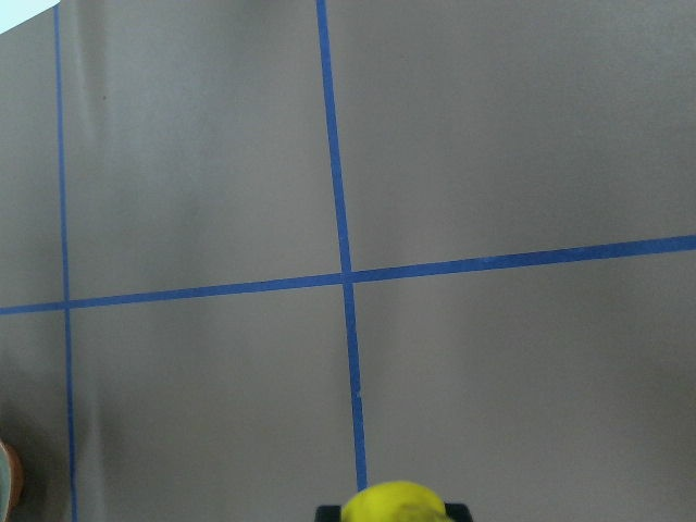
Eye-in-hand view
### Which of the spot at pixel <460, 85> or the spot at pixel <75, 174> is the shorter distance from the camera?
spot at pixel <460, 85>

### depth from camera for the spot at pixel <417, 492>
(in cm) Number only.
14.1

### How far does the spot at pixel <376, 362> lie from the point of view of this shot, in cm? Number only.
43.7

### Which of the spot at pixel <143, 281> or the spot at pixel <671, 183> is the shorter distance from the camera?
spot at pixel <671, 183>

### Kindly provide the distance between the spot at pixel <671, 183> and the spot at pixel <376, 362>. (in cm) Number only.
26.0

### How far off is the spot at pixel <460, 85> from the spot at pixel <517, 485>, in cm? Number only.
31.8

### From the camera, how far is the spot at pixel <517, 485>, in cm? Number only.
38.0

